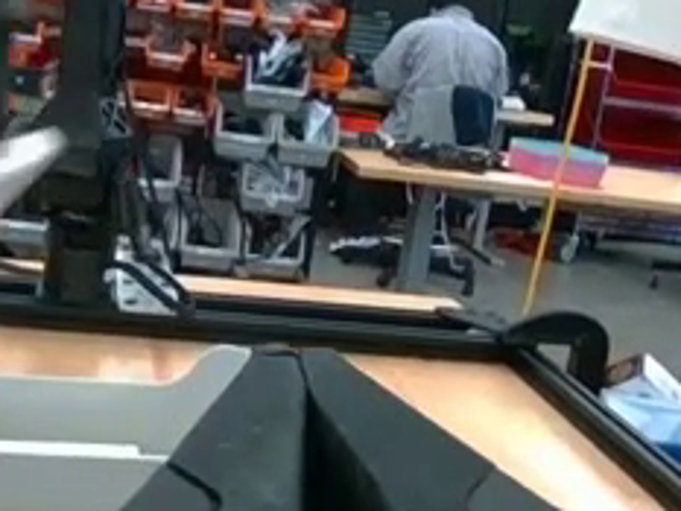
Q1. Tell me how far into the scene the spot at pixel <302, 39> sits, measured from the camera. Roughly is fine.
A1. The spot at pixel <302, 39> is at a depth of 2.4 m.

Q2. Work out how far the spot at pixel <474, 407> is from the camera's viewpoint. Roughly is fine.
A2. Along the camera's viewing axis, the spot at pixel <474, 407> is 0.7 m out.

Q3. How much distance separates the camera from the spot at pixel <147, 39>? Roughly is fine.
A3. From where the picture was taken, the spot at pixel <147, 39> is about 2.4 m away.

Q4. I'd like the distance from the camera to the spot at pixel <30, 401>. Roughly is fine.
A4. The z-distance from the camera to the spot at pixel <30, 401> is 0.5 m.

Q5. I'd like to know the distance between the spot at pixel <30, 401> and the spot at pixel <474, 407>. Roughly is fine.
A5. The real-world distance between the spot at pixel <30, 401> and the spot at pixel <474, 407> is approximately 0.4 m.

Q6. closer to camera: the spot at pixel <208, 287> or the spot at pixel <448, 115>?
A6. In this photo, of the spot at pixel <208, 287> and the spot at pixel <448, 115>, the one closer to the camera is the spot at pixel <208, 287>.

Q7. What distance is there between the spot at pixel <217, 77> and the spot at pixel <302, 39>? Roughly is fine.
A7. The estimated distance from the spot at pixel <302, 39> to the spot at pixel <217, 77> is 0.2 m.

Q8. From where this photo was taken, how far away is the spot at pixel <217, 77>? Roughly is fine.
A8. The range from the camera to the spot at pixel <217, 77> is 2.4 m.

